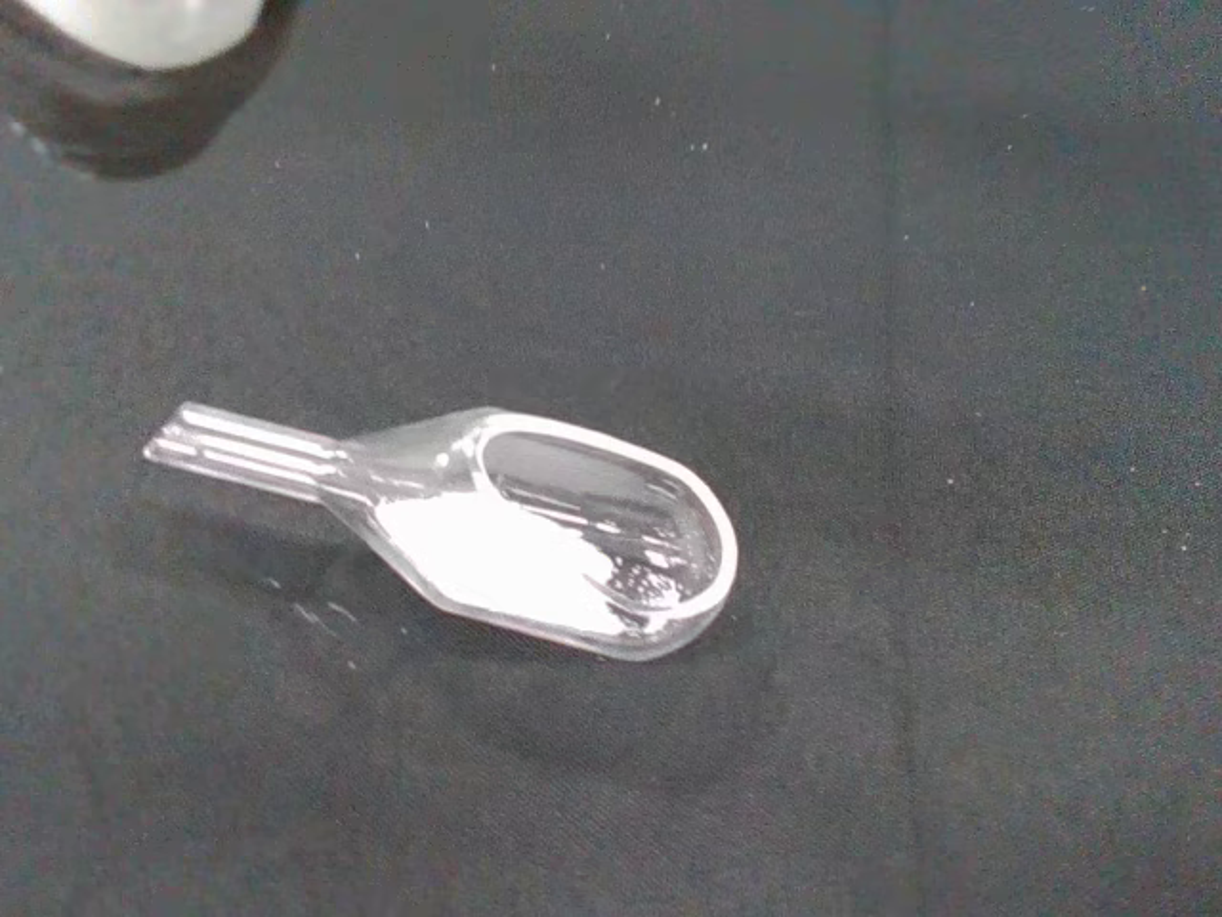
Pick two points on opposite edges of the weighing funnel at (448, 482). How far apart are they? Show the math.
Actual span ≈ 3.2 cm
Endpoints: (417, 592), (468, 412)
Apparent span = √((468 − 417)² + (592 − 412)²) = 187 px
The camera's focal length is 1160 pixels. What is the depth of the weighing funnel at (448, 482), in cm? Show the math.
Depth = focal length × actual span ÷ apparent span = 1160 × 3.2 ÷ 187 = 19.9 cm
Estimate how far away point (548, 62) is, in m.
0.332
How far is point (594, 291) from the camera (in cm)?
26.5
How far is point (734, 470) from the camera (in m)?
0.231
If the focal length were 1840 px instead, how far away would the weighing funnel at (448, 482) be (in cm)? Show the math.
Depth = focal length × actual span ÷ apparent span = 1840 × 3.2 ÷ 187 = 31.5 cm
